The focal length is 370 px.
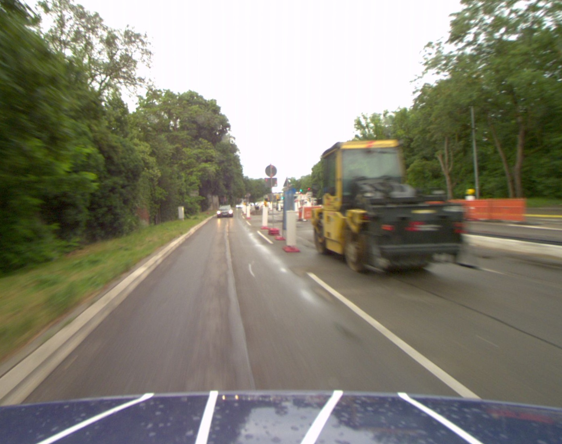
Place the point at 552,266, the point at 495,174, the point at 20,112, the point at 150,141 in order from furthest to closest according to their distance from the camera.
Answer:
the point at 495,174, the point at 150,141, the point at 552,266, the point at 20,112

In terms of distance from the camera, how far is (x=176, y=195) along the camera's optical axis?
2981 centimetres

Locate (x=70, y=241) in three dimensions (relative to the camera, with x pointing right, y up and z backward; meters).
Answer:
(-7.82, -0.74, -12.37)

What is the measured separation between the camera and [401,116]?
6433cm

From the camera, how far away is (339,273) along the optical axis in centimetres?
874

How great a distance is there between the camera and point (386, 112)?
58149 mm

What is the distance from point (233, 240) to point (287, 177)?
1354 cm

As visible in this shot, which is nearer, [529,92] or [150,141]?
[529,92]

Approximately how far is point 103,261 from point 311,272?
5.70 metres

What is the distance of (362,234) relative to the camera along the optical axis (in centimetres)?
789

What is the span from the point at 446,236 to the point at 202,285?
4.58 metres

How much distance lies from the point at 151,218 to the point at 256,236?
12.7 meters

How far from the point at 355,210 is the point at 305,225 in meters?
15.3

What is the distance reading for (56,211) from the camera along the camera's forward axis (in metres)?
11.6

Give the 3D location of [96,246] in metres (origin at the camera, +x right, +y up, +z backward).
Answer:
(-7.73, -1.06, -14.18)

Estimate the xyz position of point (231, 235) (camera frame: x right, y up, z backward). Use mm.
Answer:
(-2636, -691, -18314)

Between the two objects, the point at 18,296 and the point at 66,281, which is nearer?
the point at 18,296

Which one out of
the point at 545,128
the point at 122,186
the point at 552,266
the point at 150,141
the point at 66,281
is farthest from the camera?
the point at 545,128

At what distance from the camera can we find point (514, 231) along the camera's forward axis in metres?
15.8

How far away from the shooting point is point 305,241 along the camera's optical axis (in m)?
15.5

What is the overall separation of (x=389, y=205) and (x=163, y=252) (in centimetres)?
737

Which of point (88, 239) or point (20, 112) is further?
point (88, 239)

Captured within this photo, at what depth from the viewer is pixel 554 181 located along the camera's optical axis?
3005 centimetres
